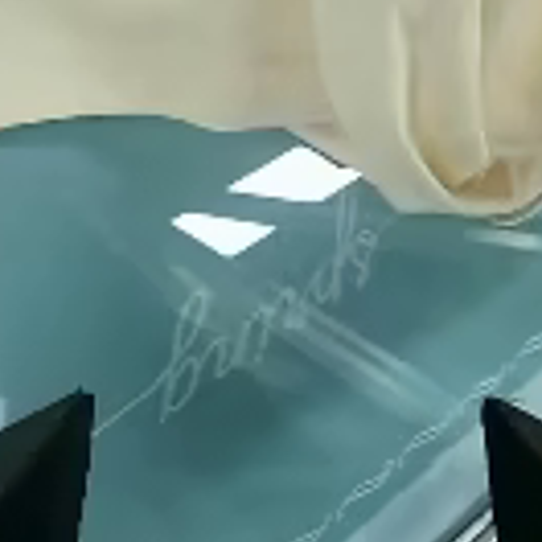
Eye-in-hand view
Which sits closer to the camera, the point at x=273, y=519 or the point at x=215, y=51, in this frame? the point at x=215, y=51
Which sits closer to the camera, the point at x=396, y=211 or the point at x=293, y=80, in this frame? the point at x=293, y=80
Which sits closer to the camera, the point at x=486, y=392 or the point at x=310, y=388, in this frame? the point at x=310, y=388
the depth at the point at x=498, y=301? 16.3 inches
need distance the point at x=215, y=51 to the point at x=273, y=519 7.1 inches
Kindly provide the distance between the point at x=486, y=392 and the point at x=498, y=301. 1.7 inches
